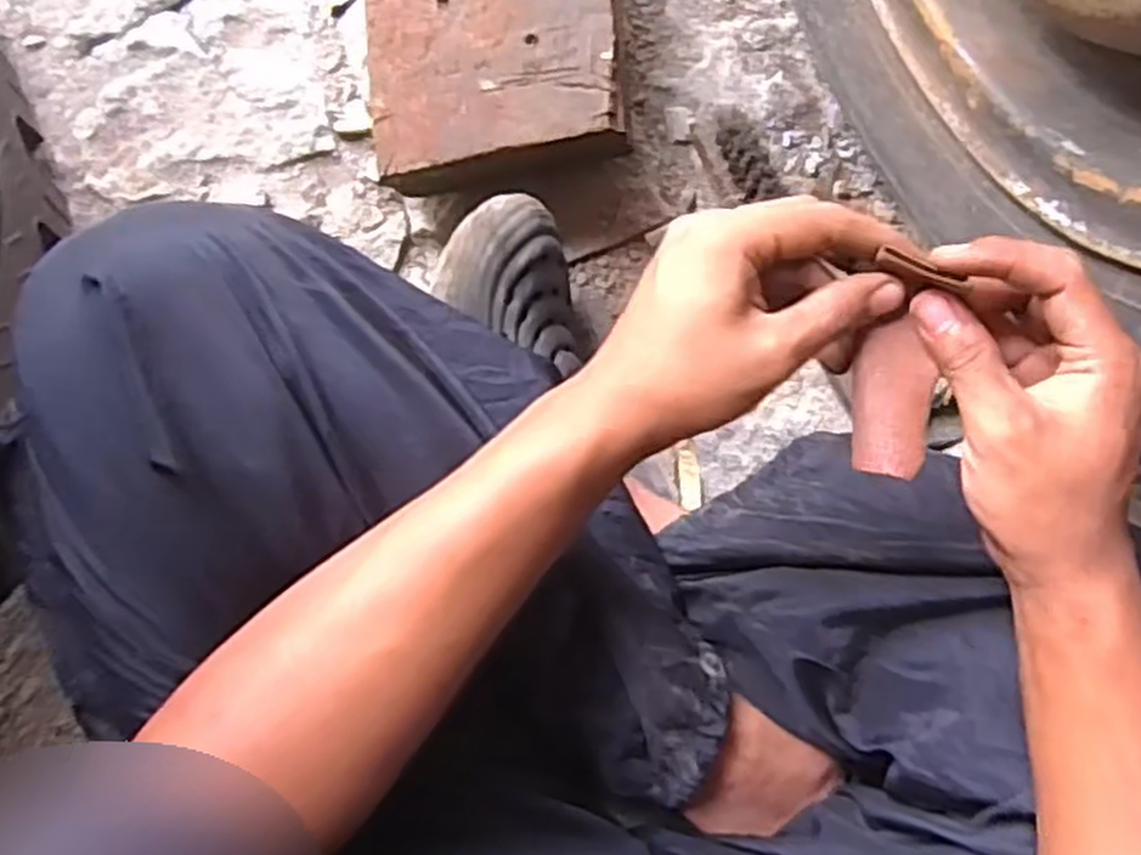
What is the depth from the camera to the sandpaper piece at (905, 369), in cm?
36.5
